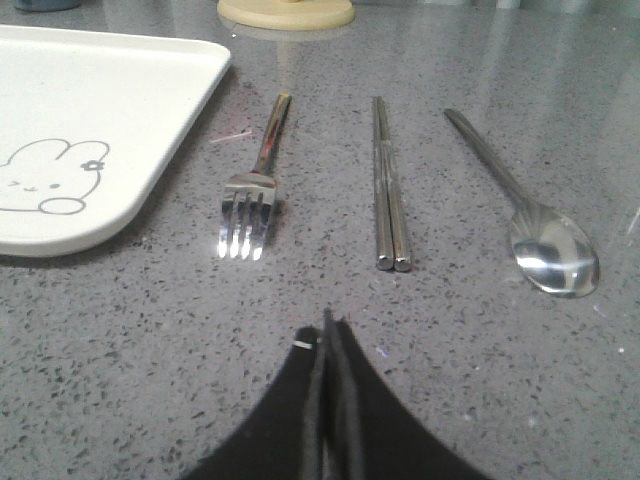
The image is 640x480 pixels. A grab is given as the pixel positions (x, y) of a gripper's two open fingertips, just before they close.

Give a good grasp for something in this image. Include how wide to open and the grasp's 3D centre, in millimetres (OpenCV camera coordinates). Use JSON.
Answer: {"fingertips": [[199, 209], [298, 216]], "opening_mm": 45, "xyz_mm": [-31, -7, 227]}

